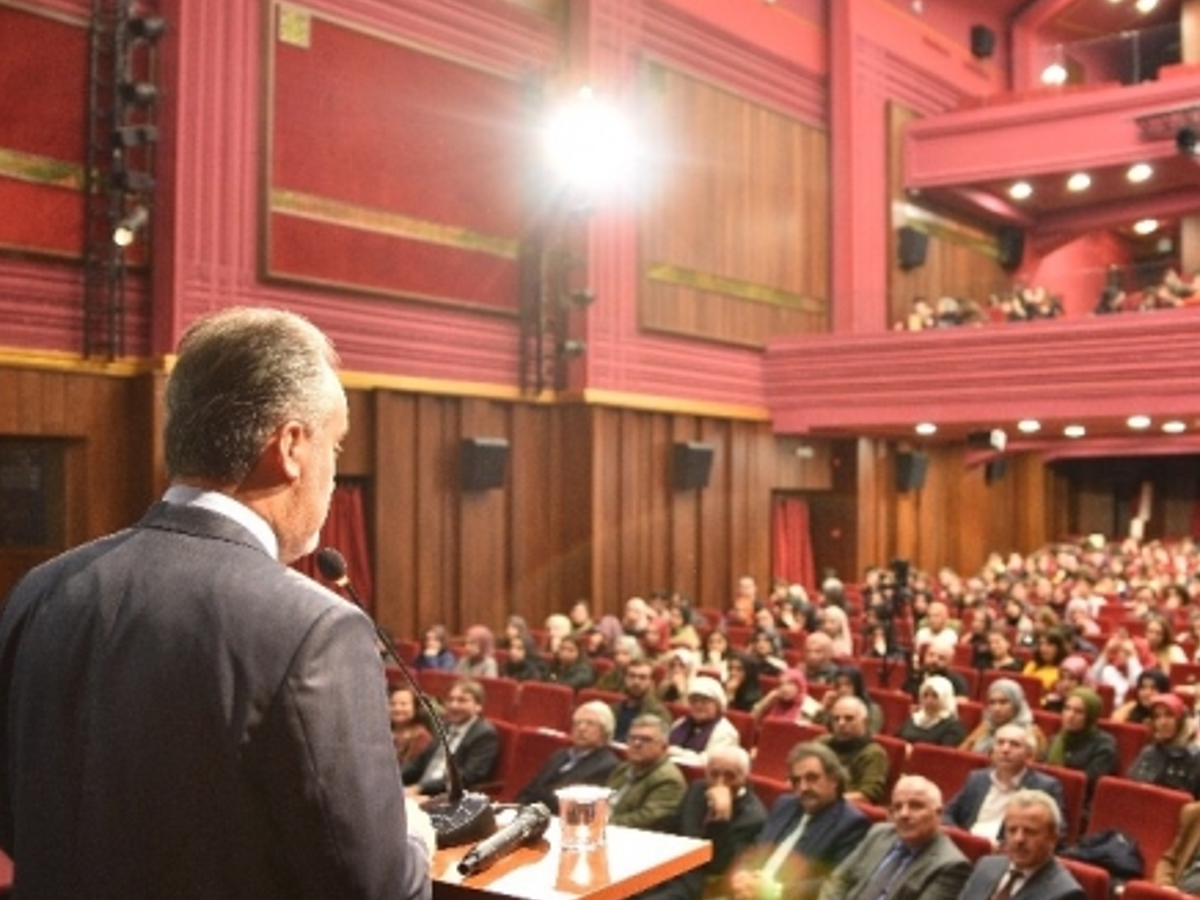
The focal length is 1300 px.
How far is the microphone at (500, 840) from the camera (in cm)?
181.4
